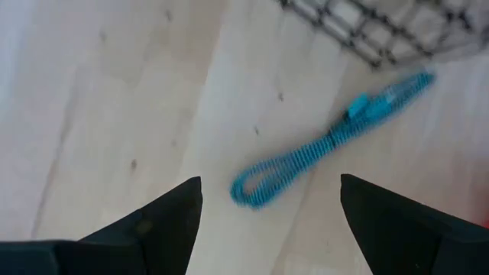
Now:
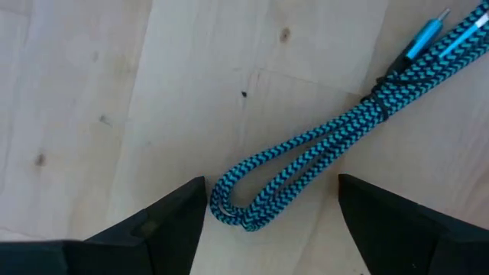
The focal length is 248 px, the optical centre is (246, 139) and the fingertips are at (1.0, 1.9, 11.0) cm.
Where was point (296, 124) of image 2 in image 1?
[285, 145]
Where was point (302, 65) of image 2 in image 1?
[290, 112]
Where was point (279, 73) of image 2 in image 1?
[277, 117]
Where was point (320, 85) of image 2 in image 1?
[300, 124]
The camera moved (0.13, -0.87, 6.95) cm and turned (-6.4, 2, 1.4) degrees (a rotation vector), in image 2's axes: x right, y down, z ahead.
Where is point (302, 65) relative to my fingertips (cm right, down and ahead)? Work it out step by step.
In image 1: (290, 112)
Lens distortion: small
Corrected for the turn = (290, 112) rotated by (6.4, -2, -1.4) degrees = (281, 83)
Parallax in x = 281 - 302 = -21 px
Pixels from centre = 281 - 246 = 35 px
Depth = (focal length * move right - pixels from centre * move ahead) / parallax = (248 * 0.13 - 35 * 6.95) / (-21) = (32.24 - 243.25) / (-21) = -211.01 / (-21) = 10.0 cm
Right of the camera = (x - centre x) * depth / focal length = (302 - 246) * 10.0 / 248 = 2.3 cm
Down from the camera = (y - centre y) * depth / focal length = (65 - 139) * 10.0 / 248 = -3.0 cm
Offset = (right, down, depth) - fingertips = (2.3, -3.0, 10.0) - (1.0, 1.9, 11.0) = (1.3, -4.9, -1.0) cm
If I closed now, would that point be between the fingertips? no
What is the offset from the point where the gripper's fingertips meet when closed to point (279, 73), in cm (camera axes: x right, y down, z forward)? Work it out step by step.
In image 1: (277, 117)
Lens distortion: small
Corrected for the turn = (277, 117) rotated by (6.4, -2, -1.4) degrees = (268, 88)
Parallax in y = 88 - 73 = 15 px
Pixels from centre = 88 - 139 = -51 px
Depth = (focal length * move down - pixels from centre * move ahead) / parallax = (248 * (-0.87) - (-51) * 6.95) / 15 = (-215.76 - (-354.45)) / 15 = 138.69 / 15 = 9.2 cm
Right of the camera = (x - centre x) * depth / focal length = (279 - 246) * 9.2 / 248 = 1.2 cm
Down from the camera = (y - centre y) * depth / focal length = (73 - 139) * 9.2 / 248 = -2.4 cm
Offset = (right, down, depth) - fingertips = (1.2, -2.4, 9.2) - (1.0, 1.9, 11.0) = (0.2, -4.3, -1.8) cm
If I closed now, would that point be between the fingertips? no
